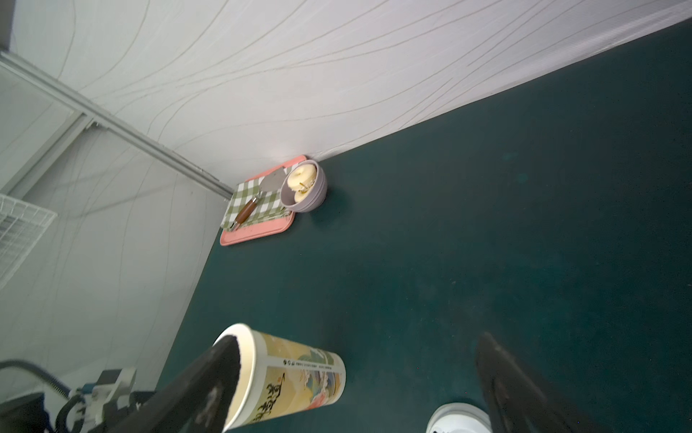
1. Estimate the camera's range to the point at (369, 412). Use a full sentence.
From the viewpoint of this photo, the point at (369, 412) is 12.5 inches away.
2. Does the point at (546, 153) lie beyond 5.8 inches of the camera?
yes
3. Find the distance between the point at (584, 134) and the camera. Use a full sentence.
The point at (584, 134) sits 13.0 inches from the camera.
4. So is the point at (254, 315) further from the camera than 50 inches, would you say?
no
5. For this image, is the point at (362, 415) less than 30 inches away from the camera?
yes
